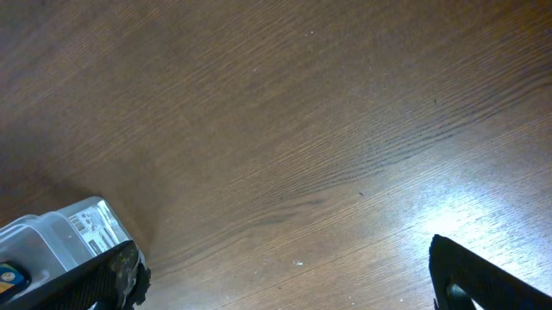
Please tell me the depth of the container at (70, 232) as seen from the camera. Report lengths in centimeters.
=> 28.7cm
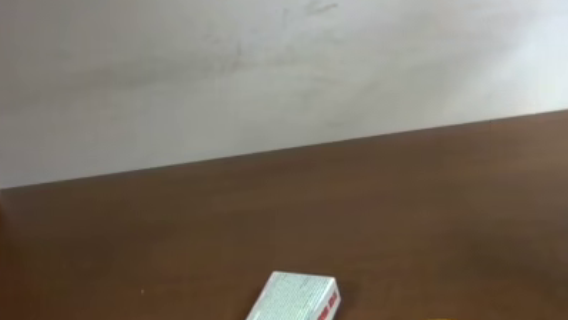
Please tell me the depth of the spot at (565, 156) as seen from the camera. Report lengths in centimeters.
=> 46.0cm
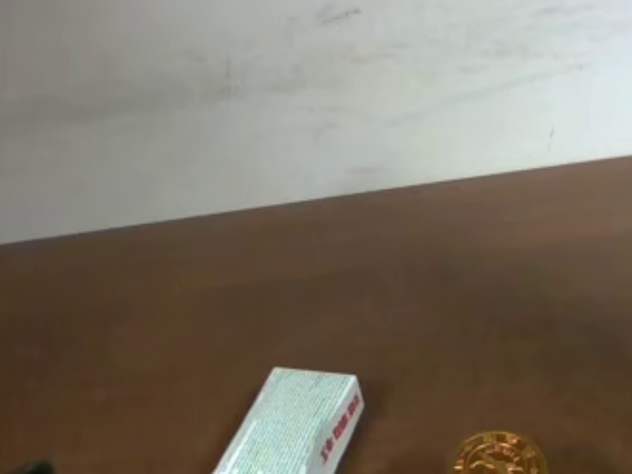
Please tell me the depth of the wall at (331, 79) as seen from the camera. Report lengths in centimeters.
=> 58.6cm
